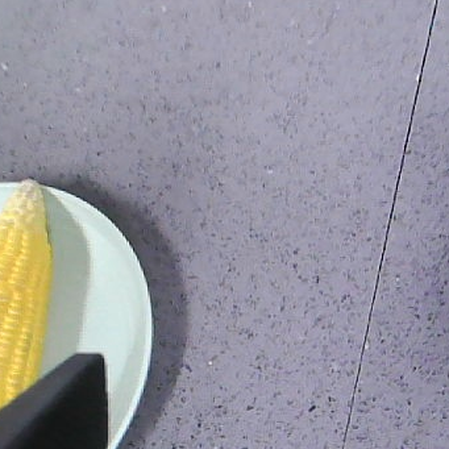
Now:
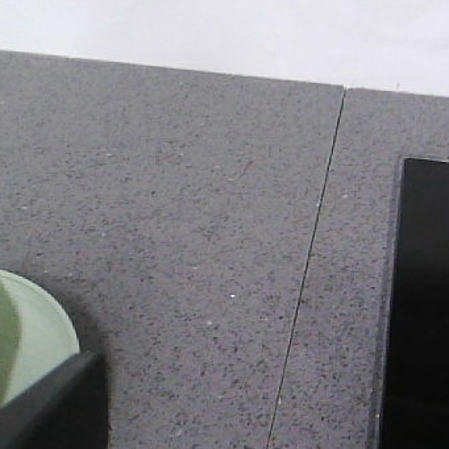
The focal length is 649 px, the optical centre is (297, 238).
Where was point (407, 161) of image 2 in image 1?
out of view
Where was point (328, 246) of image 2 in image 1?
[428, 140]
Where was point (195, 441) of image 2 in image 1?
[277, 389]
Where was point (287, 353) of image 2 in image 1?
[376, 286]
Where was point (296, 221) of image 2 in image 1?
[390, 103]
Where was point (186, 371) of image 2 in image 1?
[264, 306]
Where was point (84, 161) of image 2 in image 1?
[137, 20]
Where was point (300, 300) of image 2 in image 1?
[392, 217]
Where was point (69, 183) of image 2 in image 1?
[122, 54]
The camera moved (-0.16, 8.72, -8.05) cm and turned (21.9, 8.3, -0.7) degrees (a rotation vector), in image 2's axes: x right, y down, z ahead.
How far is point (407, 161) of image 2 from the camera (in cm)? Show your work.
Same point in image 1: out of view, so can't triangulate
Depth by eye ~ 53.9 cm
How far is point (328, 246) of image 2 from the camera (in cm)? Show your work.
Same point in image 1: (428, 140)
Lens distortion: small
Without the rotation = (428, 140) rotated by (-21.9, -8.3, 0.7) degrees = (332, 393)
Parallax in y = 393 - 246 = 147 px
Pixels from centre = 393 - 238 = 155 px
Depth = (focal length * move down - pixels from centre * move ahead) / parallax = (649 * 8.72 - 155 * (-8.05)) / 147 = (5659.28 - (-1247.75)) / 147 = 6907.03 / 147 = 47.0 cm
